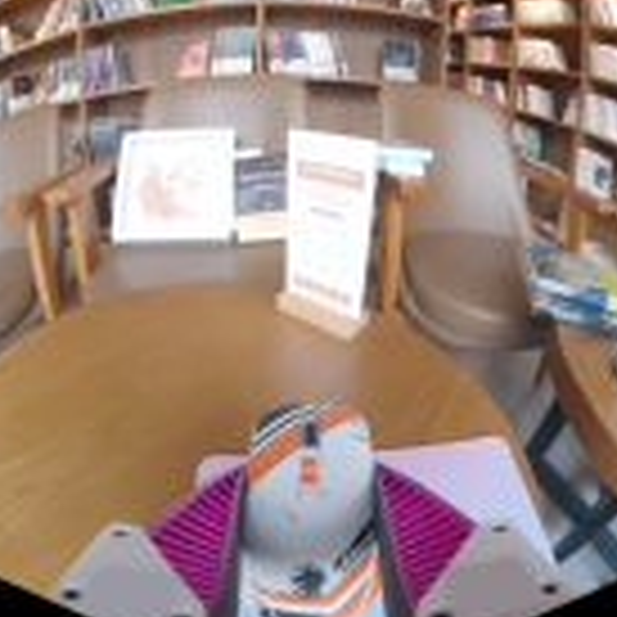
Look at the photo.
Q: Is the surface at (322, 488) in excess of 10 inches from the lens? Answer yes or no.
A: no
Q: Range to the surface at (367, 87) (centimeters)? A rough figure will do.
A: It's roughly 181 centimeters from the lens.
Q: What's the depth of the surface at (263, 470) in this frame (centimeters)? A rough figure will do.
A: Its depth is about 13 centimeters.
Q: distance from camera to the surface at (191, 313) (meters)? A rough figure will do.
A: Estimated at 0.47 meters.
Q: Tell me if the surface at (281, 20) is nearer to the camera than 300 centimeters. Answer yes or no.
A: yes
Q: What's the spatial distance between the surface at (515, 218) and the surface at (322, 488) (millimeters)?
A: 1155 millimeters
